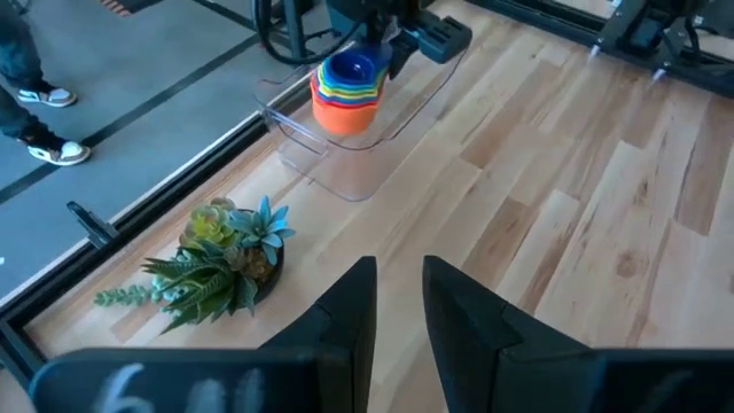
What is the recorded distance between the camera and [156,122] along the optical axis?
1.77 meters

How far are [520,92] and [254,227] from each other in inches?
18.63

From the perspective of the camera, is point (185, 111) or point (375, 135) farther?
point (185, 111)

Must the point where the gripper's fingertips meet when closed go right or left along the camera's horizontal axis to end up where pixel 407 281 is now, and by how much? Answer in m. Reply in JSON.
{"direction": "right", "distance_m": 0.032}

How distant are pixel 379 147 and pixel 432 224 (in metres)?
0.14

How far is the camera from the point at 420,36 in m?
0.38

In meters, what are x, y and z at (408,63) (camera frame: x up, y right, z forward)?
(0.245, 0.066, 0.622)

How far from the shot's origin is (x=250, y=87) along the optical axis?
1.91m

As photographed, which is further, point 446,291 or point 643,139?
point 643,139

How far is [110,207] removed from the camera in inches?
58.73

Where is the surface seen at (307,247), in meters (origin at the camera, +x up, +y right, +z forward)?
(-0.043, -0.070, 0.427)

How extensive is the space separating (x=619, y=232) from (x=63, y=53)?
2.73m

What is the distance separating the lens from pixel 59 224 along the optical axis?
4.751 ft

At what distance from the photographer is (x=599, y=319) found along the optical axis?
38.6 cm

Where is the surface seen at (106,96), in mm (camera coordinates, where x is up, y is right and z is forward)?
(573, -1336, 1866)

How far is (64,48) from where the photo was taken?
2.08m

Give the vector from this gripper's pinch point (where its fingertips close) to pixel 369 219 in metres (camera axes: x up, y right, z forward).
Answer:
(0.007, -0.010, 0.339)

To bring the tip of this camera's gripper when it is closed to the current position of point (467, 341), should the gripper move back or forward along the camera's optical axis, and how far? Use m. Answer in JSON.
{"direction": "back", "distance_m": 0.038}

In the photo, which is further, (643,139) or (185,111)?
(185,111)

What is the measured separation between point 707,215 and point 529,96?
28.0 cm

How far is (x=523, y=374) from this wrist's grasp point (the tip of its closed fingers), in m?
0.06

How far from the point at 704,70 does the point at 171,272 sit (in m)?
0.81

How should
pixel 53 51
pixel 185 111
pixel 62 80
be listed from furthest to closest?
1. pixel 53 51
2. pixel 62 80
3. pixel 185 111

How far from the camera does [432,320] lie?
9.4 cm

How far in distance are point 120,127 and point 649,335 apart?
81.66 inches

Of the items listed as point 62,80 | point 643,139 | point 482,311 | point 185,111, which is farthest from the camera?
point 62,80

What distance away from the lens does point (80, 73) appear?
1.96m
